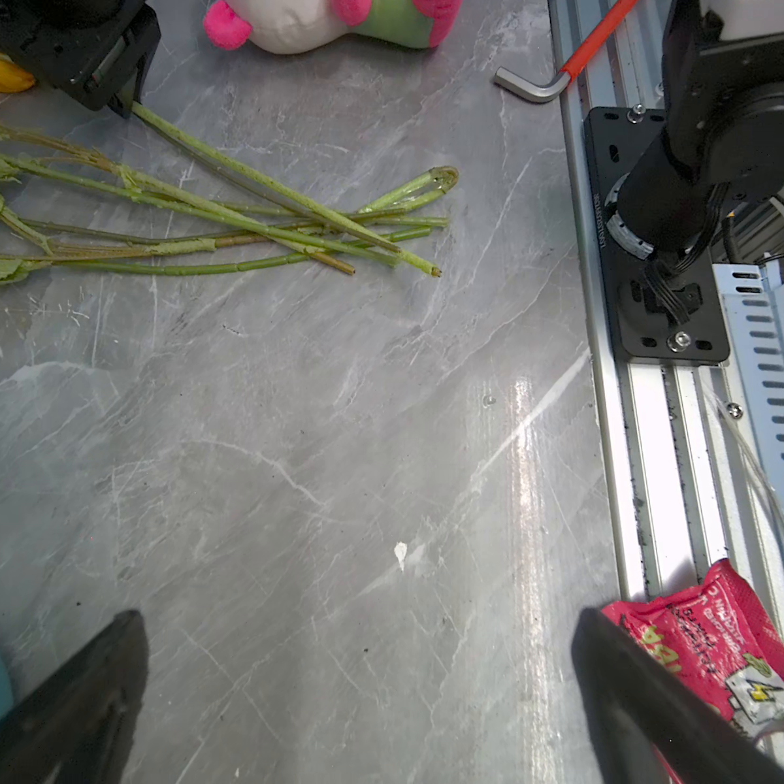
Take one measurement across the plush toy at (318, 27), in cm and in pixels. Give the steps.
Physical size ~ 18.7 cm
Endpoints: (204, 27), (451, 27)
Size in the image = 451 - 204 = 247 px
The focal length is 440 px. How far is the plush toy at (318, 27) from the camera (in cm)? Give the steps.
Distance from the camera = focal length * physical size / size in the image = 440 * 18.7 / 247 = 33.3 cm
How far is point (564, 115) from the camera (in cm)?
35.7
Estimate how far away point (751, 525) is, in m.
0.26
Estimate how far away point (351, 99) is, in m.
0.36
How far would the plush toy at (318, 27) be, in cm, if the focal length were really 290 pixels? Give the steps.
Distance from the camera = focal length * physical size / size in the image = 290 * 18.7 / 247 = 22.0 cm
